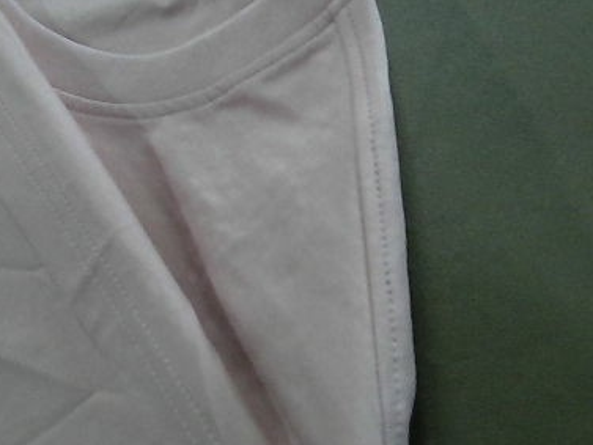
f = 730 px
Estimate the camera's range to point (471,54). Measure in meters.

Point (471,54) sits about 0.210 meters away.

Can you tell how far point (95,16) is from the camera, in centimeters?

Depth: 23.3 centimeters.

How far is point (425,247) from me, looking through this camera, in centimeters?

About 20.5 centimeters from the camera.

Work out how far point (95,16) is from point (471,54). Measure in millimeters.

It's about 120 millimeters.

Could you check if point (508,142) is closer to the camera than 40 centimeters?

Yes.

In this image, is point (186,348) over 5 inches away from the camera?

Yes.

